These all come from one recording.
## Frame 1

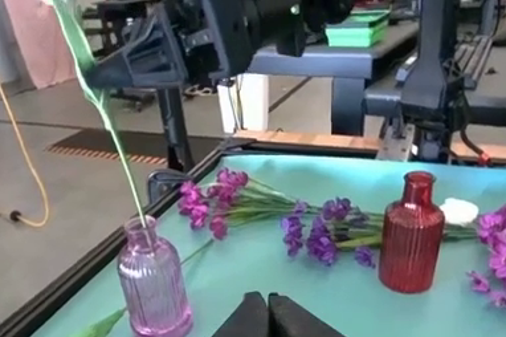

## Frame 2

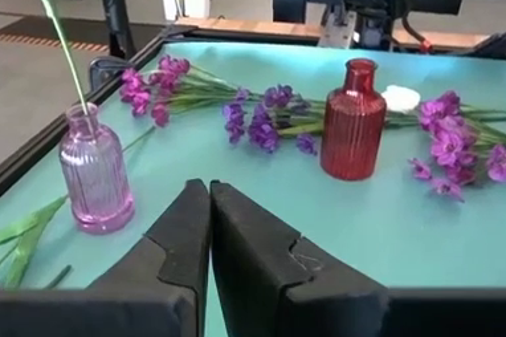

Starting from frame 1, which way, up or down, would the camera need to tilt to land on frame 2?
Down
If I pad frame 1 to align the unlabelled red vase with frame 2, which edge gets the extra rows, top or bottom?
Bottom
